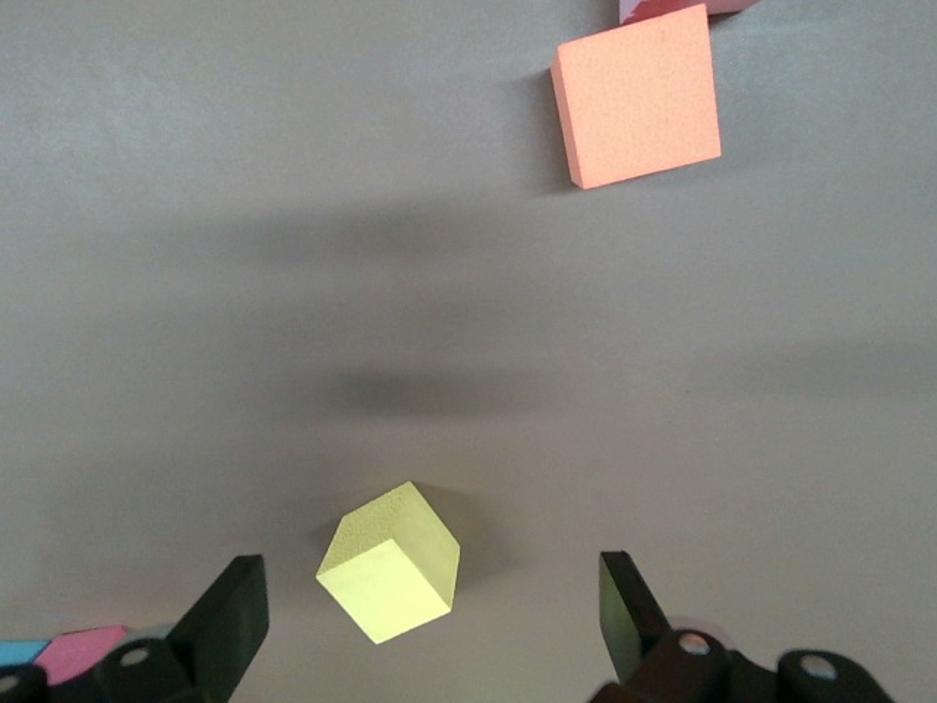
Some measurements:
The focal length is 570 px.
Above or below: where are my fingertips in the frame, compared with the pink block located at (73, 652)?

above

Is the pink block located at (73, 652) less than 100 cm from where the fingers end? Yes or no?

yes

